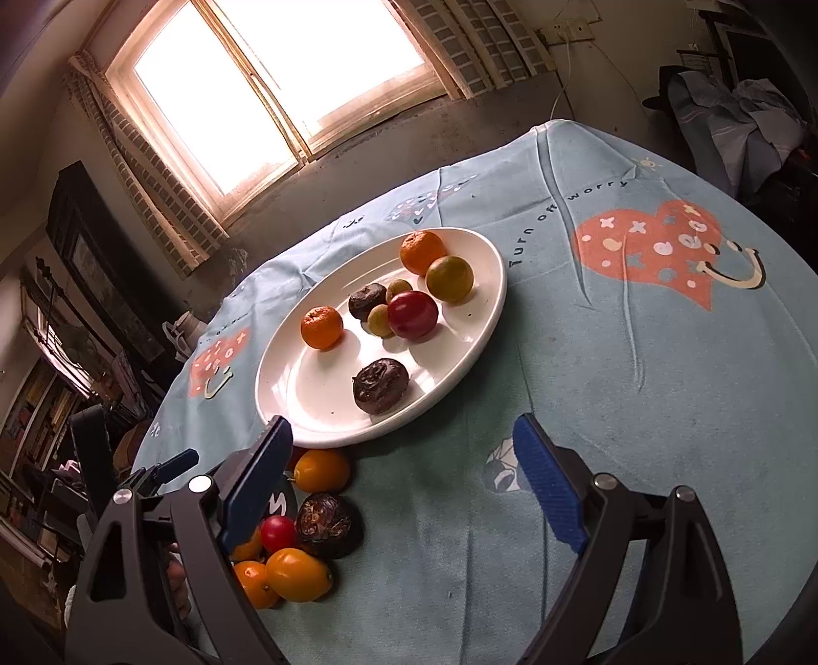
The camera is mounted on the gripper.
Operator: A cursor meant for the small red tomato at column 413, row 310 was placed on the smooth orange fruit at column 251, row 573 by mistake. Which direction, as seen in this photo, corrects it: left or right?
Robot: right
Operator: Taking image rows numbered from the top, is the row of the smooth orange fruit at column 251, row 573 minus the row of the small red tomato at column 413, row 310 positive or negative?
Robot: positive
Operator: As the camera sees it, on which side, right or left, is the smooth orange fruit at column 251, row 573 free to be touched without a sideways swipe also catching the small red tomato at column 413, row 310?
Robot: left
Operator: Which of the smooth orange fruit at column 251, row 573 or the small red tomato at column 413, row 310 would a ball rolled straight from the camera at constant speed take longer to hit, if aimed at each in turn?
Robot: the small red tomato
